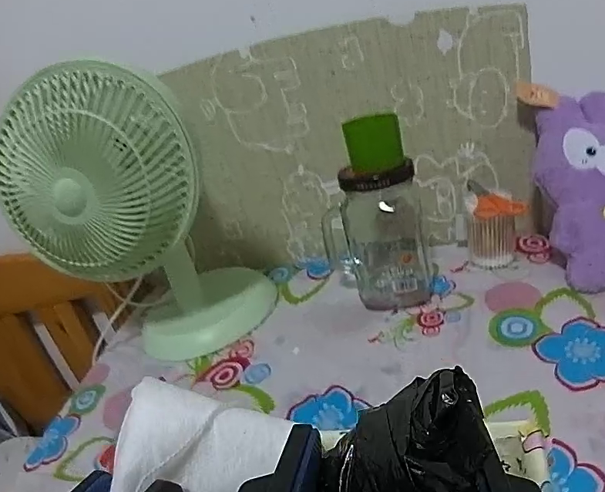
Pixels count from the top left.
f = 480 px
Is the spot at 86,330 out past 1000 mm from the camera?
no

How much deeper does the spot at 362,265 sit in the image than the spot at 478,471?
Something like 365 mm.

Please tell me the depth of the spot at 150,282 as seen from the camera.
Looks like 678 mm.

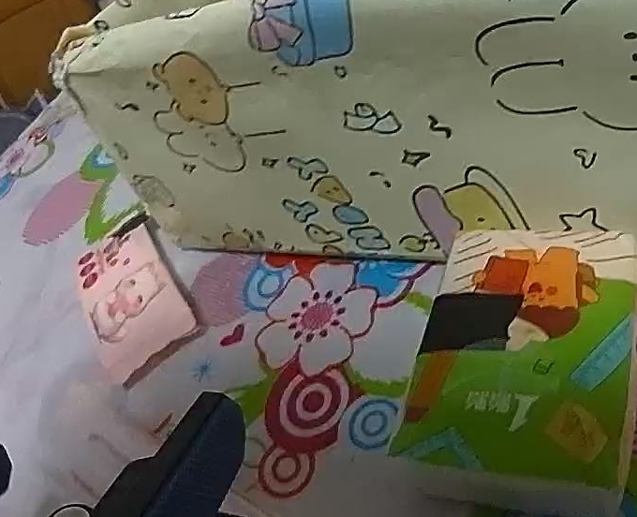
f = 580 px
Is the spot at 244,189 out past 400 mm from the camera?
no

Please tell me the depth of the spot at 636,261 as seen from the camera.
Looks like 130 mm.

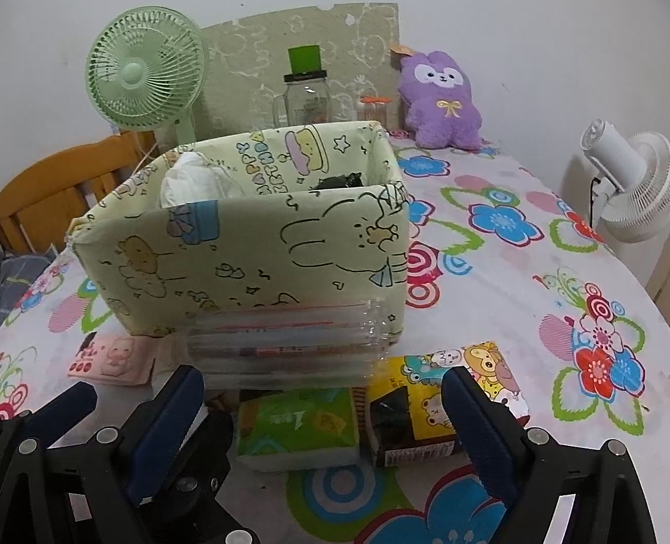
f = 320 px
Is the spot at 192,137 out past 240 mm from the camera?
yes

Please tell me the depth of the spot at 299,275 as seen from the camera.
Looks like 152 mm.

